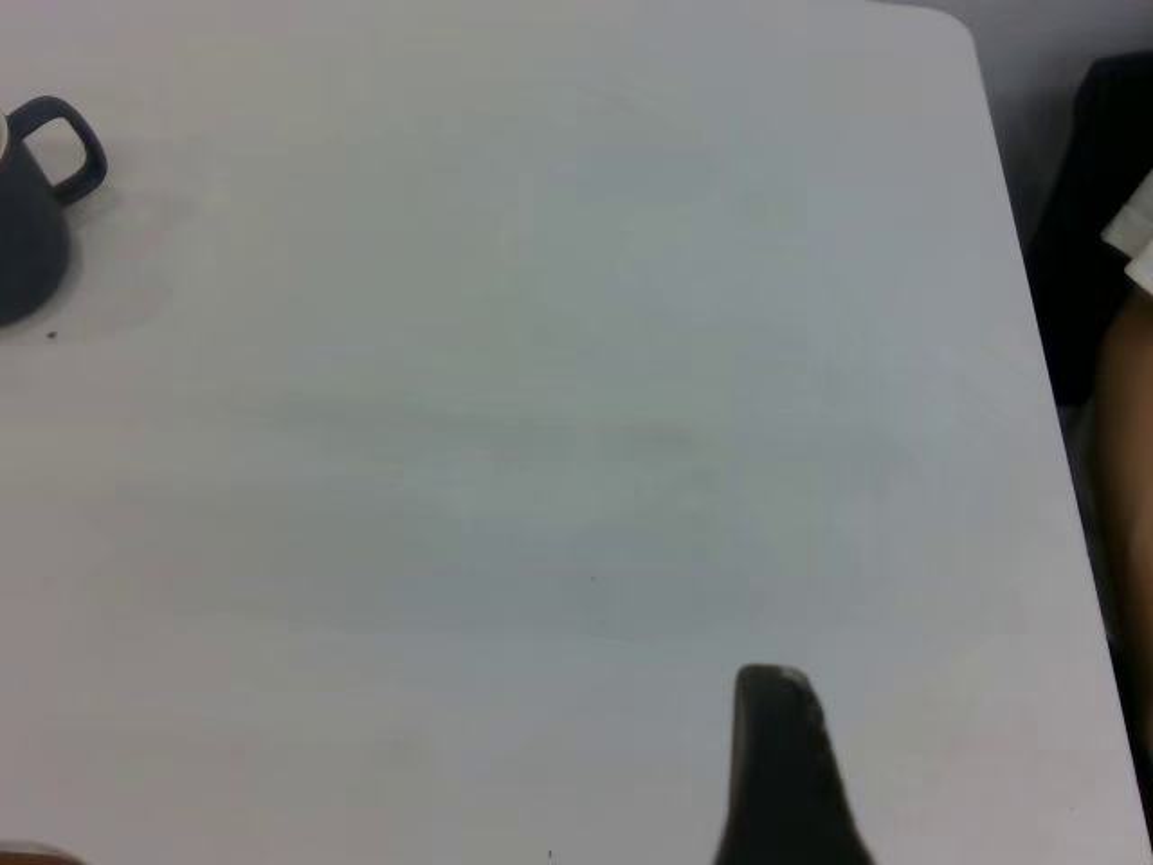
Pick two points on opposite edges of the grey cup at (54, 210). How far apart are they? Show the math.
True span ~ 9.6 cm
Opposite edges: (54, 98), (54, 294)
Span in pixels = 294 - 98 = 196 px
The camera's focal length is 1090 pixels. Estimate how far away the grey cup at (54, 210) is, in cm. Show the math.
Depth = focal length * true span / span in pixels = 1090 * 9.6 / 196 = 53.4 cm
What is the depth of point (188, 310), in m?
0.562
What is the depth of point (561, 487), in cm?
52.3
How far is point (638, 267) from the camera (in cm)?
59.6
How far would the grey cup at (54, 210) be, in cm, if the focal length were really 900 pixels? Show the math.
Depth = focal length * true span / span in pixels = 900 * 9.6 / 196 = 44.1 cm
